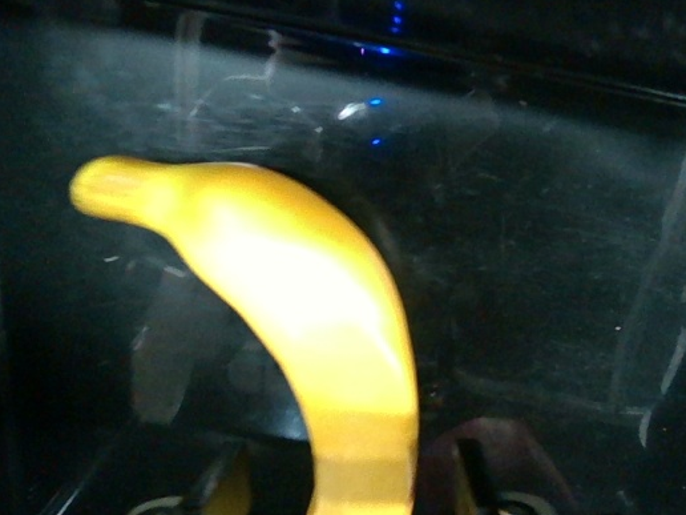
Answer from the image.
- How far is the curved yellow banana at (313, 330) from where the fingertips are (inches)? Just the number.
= 2.2
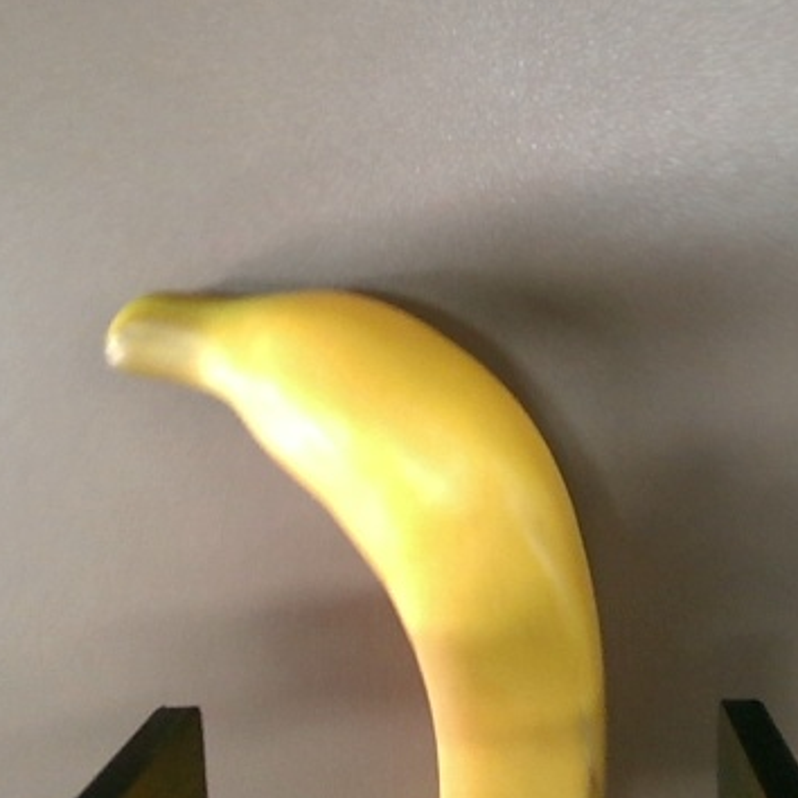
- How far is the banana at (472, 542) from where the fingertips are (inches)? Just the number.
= 1.6
